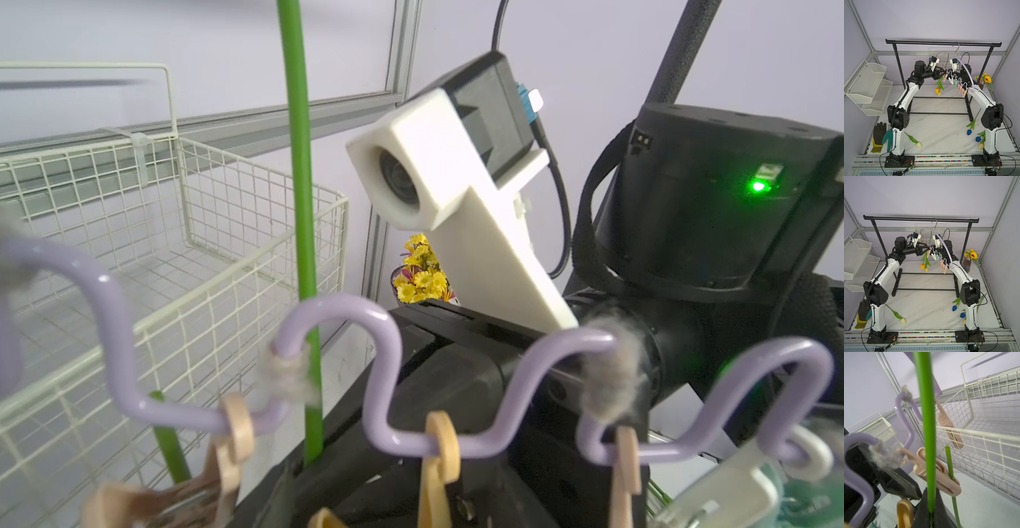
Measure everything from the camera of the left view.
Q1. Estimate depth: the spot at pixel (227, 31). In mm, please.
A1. Approximately 312 millimetres

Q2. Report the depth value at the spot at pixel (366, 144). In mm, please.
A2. Approximately 104 millimetres

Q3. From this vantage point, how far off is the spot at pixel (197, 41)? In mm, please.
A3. Approximately 288 millimetres

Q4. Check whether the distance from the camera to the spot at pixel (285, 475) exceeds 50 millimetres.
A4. Yes

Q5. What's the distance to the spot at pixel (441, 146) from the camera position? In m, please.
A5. Approximately 0.100 metres

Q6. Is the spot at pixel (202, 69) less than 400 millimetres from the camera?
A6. Yes

